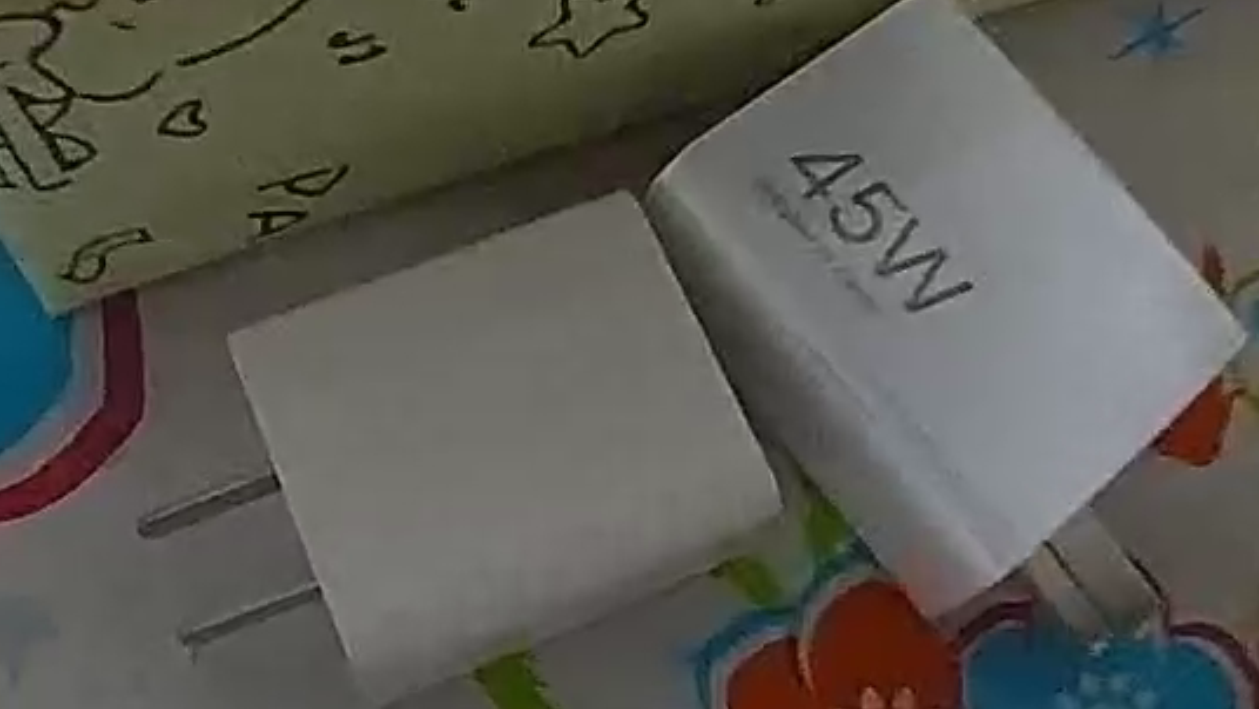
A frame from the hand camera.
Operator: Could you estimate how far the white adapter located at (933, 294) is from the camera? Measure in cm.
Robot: 14.3 centimeters.
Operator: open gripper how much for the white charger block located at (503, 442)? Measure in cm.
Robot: 4.5 centimeters.
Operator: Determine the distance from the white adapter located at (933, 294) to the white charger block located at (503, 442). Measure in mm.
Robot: 47 millimeters.
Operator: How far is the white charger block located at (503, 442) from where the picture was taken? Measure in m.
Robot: 0.140 meters.
